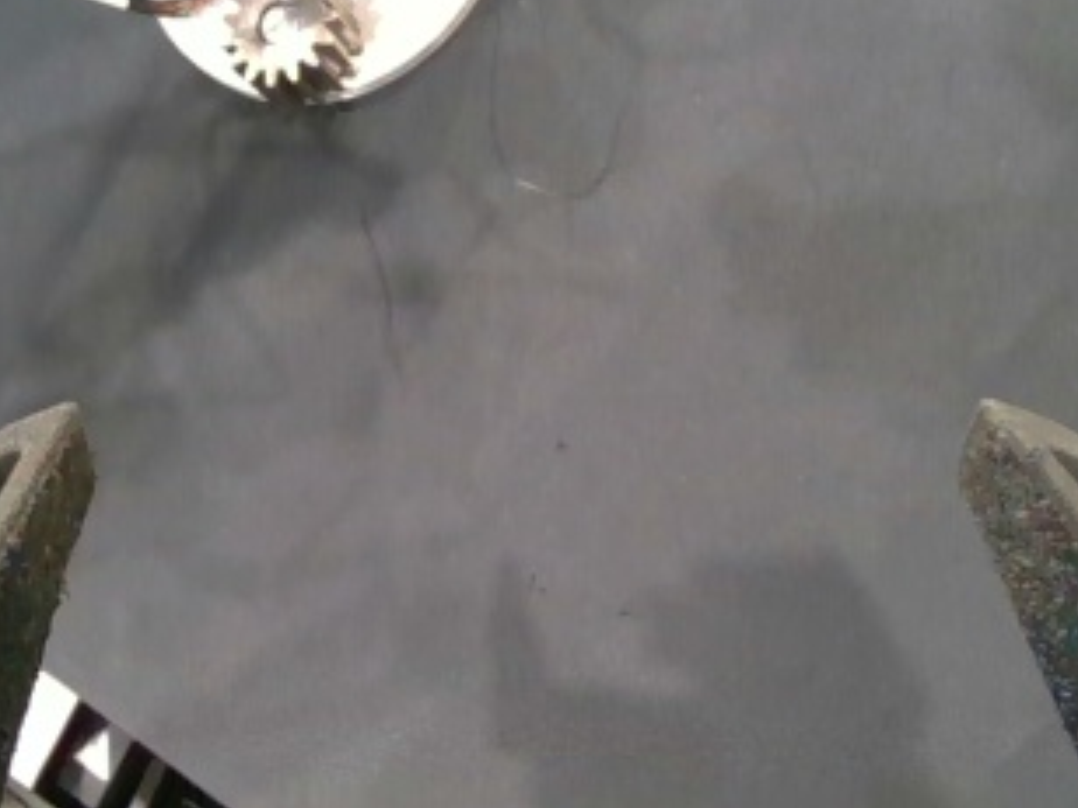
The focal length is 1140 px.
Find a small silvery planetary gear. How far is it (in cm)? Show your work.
Position in the image: (292, 22)
Edge pixels: (229, 33), (362, 33)
Size in the image = 362 - 229 = 133 px
Physical size ≈ 4.8 cm
Distance from the camera = focal length × physical size / size in the image = 1140 × 4.8 / 133 = 41.1 cm
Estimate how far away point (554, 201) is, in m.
0.377
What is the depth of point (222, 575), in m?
0.404
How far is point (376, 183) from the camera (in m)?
0.395
